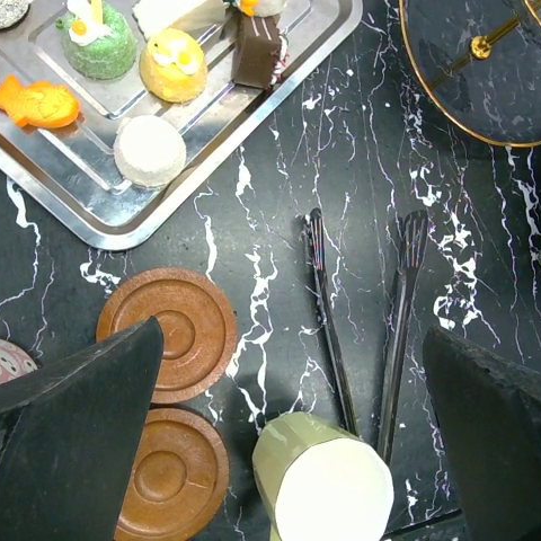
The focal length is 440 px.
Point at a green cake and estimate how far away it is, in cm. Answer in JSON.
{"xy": [98, 50], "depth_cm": 33.1}
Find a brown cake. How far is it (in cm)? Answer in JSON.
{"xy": [262, 47], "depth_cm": 35.7}
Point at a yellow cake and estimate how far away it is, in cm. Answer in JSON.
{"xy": [174, 72], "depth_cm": 34.7}
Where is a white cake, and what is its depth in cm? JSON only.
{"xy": [149, 149], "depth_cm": 33.9}
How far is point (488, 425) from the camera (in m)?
0.099
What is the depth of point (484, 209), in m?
0.469
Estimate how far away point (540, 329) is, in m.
0.484
